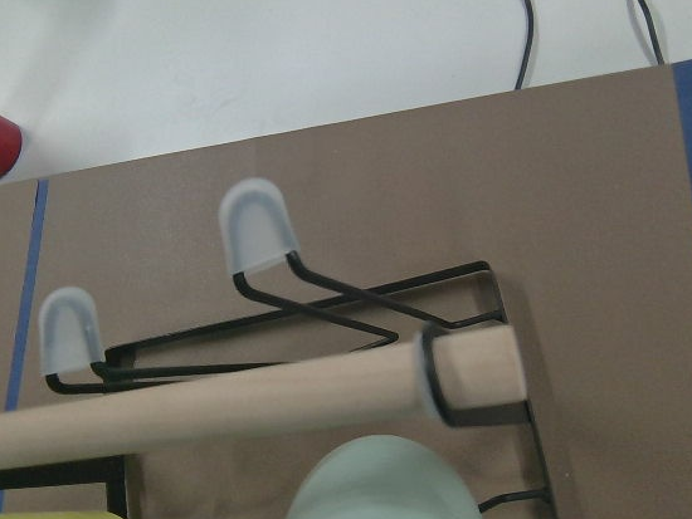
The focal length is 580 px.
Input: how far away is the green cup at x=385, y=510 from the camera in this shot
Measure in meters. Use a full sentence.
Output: In this image, the depth of the green cup at x=385, y=510 is roughly 0.138 meters.
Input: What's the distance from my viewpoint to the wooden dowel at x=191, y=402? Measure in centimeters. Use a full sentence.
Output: From the viewpoint of this photo, the wooden dowel at x=191, y=402 is 12.3 centimeters away.
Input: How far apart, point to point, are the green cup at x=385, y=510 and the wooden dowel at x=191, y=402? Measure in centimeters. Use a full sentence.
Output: The estimated distance from the wooden dowel at x=191, y=402 to the green cup at x=385, y=510 is 5.4 centimeters.
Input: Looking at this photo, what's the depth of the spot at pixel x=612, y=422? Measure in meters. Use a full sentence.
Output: Measured from the camera, the spot at pixel x=612, y=422 is 0.255 meters away.
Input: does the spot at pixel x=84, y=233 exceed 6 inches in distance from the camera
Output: yes
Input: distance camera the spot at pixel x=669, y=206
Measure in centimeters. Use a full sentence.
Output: The range from the camera to the spot at pixel x=669, y=206 is 26.8 centimeters.
